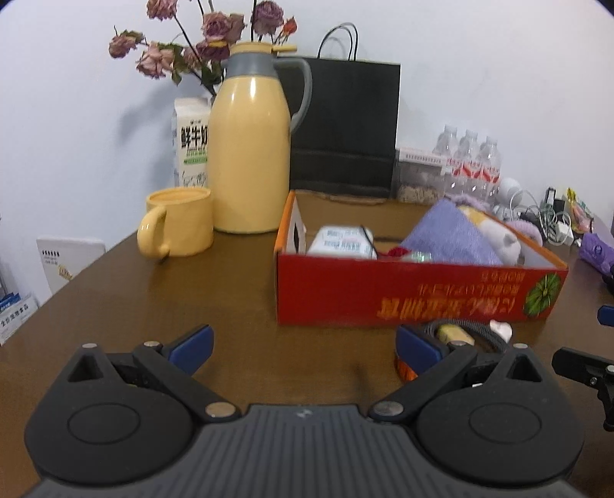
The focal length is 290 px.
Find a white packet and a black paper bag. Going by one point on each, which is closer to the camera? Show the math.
White packet: at (341, 241), depth ≈ 28.0 cm
Black paper bag: at (345, 126), depth ≈ 51.1 cm
Depths: 28.0 < 51.1
Closer: white packet
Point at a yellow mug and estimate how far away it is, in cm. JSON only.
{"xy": [178, 222], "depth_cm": 33.4}
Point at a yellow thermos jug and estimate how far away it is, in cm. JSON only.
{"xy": [250, 149], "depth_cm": 38.9}
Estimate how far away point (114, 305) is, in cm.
24.5
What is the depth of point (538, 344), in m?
0.211
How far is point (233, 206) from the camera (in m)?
0.418
